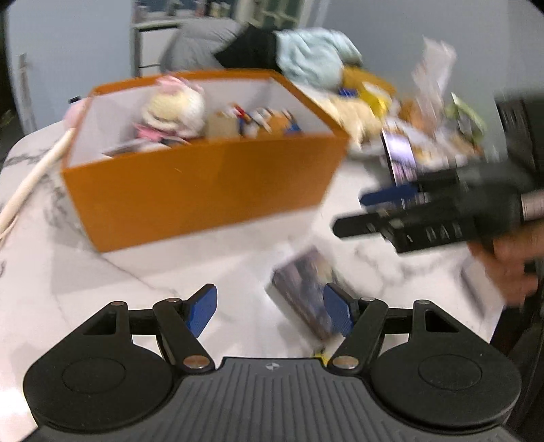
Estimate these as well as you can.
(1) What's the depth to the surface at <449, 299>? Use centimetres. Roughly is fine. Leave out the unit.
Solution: 29
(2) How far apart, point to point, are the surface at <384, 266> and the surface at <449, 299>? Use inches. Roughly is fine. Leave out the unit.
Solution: 5
